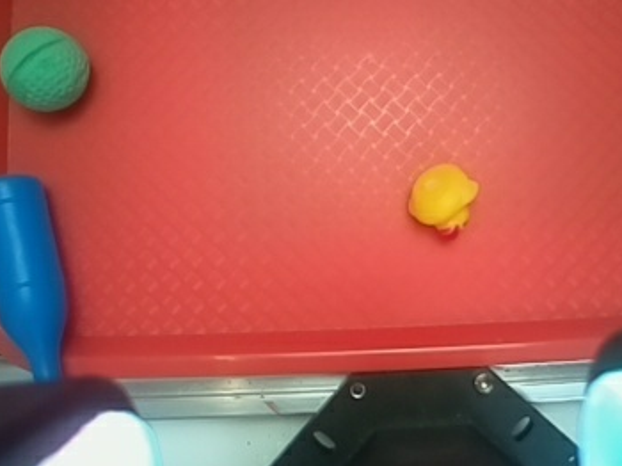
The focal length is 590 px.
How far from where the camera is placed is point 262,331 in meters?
0.302

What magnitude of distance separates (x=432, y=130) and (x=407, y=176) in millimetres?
27

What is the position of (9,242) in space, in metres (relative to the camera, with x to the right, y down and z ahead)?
(-0.139, 0.005, 0.281)

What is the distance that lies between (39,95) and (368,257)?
0.177 metres

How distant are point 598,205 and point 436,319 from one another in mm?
102

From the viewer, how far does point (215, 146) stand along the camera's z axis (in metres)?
0.310

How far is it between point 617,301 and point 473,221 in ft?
0.276

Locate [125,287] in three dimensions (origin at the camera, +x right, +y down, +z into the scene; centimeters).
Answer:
(-9.5, 2.8, 31.0)

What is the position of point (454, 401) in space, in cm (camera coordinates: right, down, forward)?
(6.6, 7.9, 27.1)

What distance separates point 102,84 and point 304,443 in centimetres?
21.1

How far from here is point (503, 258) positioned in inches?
11.42

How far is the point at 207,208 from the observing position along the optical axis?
1.012 ft

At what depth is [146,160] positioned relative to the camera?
12.33 inches

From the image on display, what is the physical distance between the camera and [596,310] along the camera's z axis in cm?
28.4

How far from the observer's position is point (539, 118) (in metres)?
0.292

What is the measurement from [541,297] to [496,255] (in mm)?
31

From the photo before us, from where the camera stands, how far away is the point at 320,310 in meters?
0.299

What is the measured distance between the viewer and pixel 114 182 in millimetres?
315
